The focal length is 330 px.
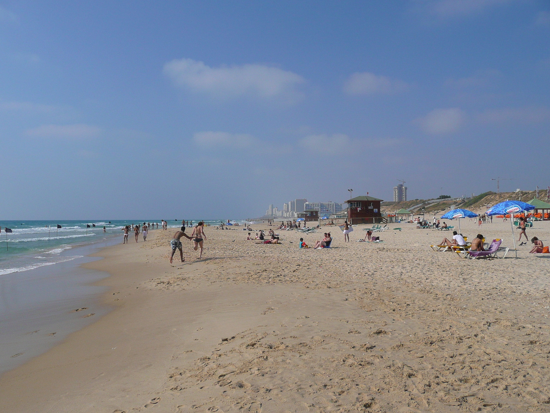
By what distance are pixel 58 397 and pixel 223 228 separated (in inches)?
1830

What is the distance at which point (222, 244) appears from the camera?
20280 millimetres

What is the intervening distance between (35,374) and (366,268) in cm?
827

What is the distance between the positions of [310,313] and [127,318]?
337cm

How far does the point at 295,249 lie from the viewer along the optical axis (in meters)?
16.8

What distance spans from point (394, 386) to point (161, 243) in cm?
2235

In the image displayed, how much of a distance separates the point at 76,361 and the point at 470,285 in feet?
24.9

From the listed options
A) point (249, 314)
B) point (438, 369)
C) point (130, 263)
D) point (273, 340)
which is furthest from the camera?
point (130, 263)

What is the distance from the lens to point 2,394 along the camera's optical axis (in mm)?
3634

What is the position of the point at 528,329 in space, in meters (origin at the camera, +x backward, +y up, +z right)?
(-4.55, -1.69, 3.47)

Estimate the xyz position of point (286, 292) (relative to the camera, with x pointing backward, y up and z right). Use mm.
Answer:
(-7136, -1841, 249)

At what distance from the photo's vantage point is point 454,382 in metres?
3.19

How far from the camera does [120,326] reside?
570 centimetres

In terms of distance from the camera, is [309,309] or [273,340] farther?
[309,309]

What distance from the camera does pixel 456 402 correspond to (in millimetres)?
2849

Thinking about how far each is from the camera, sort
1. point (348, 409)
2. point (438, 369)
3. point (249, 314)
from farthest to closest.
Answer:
point (249, 314), point (438, 369), point (348, 409)

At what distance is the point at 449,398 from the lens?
2.93 metres

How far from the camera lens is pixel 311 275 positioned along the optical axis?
358 inches

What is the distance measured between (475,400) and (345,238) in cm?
1974

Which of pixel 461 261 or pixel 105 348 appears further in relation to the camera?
pixel 461 261

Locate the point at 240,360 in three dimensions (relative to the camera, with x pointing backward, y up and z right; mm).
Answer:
(-3820, -1761, -396)

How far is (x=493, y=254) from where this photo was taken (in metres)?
11.7

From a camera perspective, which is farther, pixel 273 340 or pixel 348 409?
pixel 273 340
